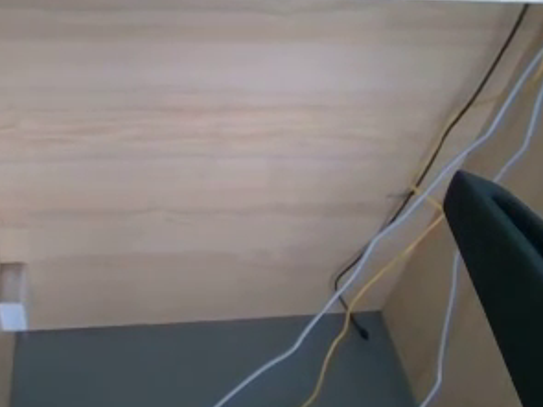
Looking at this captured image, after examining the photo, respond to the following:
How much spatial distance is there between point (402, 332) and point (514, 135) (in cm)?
45.8

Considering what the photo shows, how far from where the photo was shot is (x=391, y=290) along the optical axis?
4.038 ft

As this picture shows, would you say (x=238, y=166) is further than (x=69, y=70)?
Yes

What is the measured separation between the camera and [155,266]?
101.7 centimetres

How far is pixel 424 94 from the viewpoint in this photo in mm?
901

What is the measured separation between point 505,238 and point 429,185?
0.931 meters

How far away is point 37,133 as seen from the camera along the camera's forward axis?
758mm

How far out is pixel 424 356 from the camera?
1145 millimetres

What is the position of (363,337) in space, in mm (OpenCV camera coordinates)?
(170, 265, 1225)

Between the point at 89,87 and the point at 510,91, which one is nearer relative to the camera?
the point at 89,87

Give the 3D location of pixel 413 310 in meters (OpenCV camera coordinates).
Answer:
(0.250, 0.199, 1.168)

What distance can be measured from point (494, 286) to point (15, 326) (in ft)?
3.028

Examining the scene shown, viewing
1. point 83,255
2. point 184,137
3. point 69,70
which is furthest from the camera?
point 83,255

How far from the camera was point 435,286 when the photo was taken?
3.606ft

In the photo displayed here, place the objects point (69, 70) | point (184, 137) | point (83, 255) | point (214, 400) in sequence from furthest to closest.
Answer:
1. point (214, 400)
2. point (83, 255)
3. point (184, 137)
4. point (69, 70)

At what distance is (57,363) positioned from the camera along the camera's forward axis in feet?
3.378

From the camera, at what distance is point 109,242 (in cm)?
94.5

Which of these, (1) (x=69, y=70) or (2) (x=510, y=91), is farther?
(2) (x=510, y=91)

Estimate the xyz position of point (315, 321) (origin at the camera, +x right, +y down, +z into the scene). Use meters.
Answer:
(0.078, 0.234, 1.215)

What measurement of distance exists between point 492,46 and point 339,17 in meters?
0.230

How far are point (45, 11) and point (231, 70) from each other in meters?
0.241

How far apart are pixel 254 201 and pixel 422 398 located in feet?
1.654

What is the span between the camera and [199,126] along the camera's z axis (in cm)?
82.9
